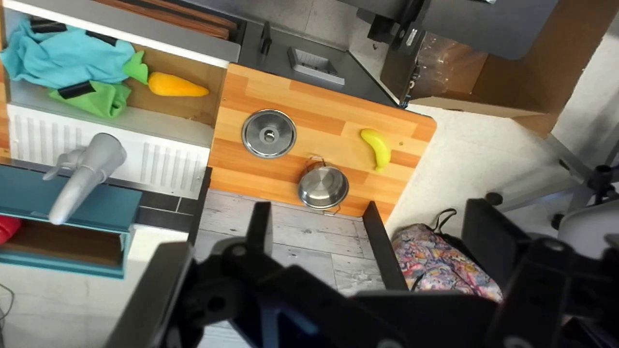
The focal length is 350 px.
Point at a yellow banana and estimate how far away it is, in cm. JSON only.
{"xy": [376, 149], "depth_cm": 65.8}
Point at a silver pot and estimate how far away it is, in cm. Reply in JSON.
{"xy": [323, 187], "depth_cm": 71.4}
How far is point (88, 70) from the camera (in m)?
0.618
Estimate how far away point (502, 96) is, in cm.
109.1
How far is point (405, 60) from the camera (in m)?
0.965
